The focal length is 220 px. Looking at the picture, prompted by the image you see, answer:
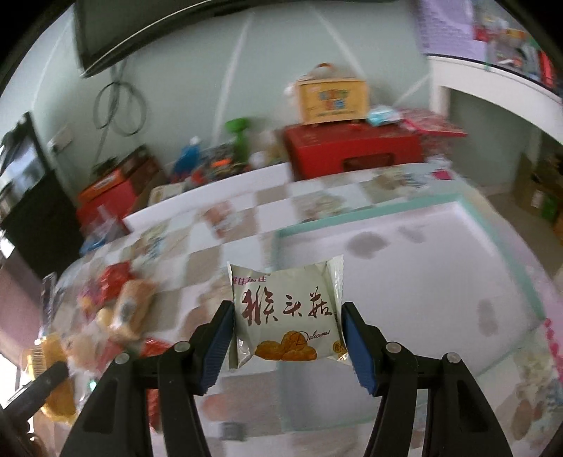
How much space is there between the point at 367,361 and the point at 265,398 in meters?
0.14

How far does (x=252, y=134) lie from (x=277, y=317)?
2.150ft

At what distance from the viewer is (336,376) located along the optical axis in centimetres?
16.6

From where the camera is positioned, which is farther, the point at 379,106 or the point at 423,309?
the point at 379,106

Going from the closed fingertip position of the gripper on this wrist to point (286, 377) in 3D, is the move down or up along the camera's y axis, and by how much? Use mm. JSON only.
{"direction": "down", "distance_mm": 84}

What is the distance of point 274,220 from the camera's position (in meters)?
0.33

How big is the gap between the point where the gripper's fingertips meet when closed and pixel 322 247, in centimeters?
15.7

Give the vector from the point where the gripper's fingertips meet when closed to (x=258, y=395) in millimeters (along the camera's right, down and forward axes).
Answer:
(-26, 101, 38)

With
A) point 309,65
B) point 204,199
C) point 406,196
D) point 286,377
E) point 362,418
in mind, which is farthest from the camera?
point 309,65

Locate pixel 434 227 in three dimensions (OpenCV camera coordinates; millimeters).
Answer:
(209, -29, 250)

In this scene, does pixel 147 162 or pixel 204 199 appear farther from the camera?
pixel 147 162

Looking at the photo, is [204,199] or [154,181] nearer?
[204,199]

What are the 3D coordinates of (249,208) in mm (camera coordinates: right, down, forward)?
(-61, -68, 363)

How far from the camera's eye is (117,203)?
0.49m

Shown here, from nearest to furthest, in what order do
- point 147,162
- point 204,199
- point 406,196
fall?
point 406,196
point 204,199
point 147,162

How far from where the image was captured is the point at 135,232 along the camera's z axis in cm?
39.3

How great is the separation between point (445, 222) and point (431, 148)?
0.42m

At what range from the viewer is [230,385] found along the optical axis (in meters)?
0.18

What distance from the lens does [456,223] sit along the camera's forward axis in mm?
244

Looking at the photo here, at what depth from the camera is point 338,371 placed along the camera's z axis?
0.17 metres

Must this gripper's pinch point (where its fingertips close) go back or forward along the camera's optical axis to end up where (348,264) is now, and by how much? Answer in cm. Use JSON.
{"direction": "forward", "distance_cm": 11.8}

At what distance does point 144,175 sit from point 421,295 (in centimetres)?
73.2

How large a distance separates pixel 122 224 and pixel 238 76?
56.9cm

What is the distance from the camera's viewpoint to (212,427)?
145 millimetres

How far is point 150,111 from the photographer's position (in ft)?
1.62

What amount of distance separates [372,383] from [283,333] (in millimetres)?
51

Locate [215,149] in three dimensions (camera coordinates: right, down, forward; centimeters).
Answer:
(-20.8, -29.5, 57.5)
